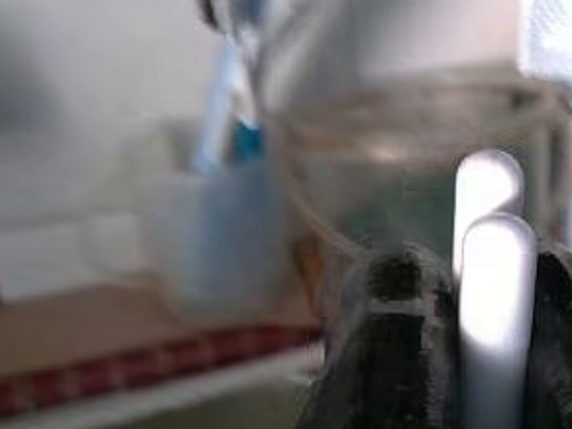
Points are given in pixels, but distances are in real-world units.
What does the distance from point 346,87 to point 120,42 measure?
111 mm

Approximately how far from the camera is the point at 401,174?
298mm

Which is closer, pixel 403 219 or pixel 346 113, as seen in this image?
pixel 403 219

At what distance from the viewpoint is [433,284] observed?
0.272ft

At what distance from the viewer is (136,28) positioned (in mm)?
374

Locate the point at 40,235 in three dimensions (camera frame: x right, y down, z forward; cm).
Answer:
(-11.8, 1.0, 40.8)

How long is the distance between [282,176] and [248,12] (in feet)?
0.234

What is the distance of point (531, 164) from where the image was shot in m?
0.327

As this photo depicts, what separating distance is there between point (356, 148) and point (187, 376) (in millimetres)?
129

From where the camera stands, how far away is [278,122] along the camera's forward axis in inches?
13.45

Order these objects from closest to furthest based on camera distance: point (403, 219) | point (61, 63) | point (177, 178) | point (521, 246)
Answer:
point (521, 246) < point (403, 219) < point (177, 178) < point (61, 63)

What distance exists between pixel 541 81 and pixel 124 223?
21.6 centimetres

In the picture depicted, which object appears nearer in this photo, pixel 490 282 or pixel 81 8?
pixel 490 282

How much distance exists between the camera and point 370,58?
40.2 centimetres

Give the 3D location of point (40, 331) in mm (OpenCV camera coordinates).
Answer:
(-114, 55, 390)

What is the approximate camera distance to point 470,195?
3.35 inches

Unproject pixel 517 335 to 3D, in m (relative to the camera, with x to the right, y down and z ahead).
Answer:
(0.023, 0.012, 0.076)

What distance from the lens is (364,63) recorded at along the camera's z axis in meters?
0.403

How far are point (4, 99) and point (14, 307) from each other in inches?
4.07

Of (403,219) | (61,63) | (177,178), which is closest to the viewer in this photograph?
(403,219)

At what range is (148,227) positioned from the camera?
36.1cm

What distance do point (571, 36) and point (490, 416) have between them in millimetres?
295

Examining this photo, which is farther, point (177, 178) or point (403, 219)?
point (177, 178)
